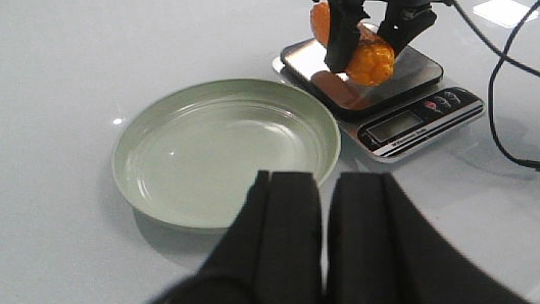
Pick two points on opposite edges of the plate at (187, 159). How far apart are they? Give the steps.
True span ≈ 19.1 cm
Edge pixels: (122, 195), (321, 104)
Apparent span = √((321 − 122)² + (195 − 104)²) = 219 px
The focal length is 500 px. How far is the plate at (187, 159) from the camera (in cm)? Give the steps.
Distance from the camera = focal length × true span ÷ apparent span = 500 × 19.1 ÷ 219 = 43.6 cm
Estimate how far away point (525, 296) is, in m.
0.36
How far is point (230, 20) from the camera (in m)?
0.70
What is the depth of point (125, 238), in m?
0.39
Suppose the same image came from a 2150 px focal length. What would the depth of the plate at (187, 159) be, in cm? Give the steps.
Distance from the camera = focal length × true span ÷ apparent span = 2150 × 19.1 ÷ 219 = 187.5 cm
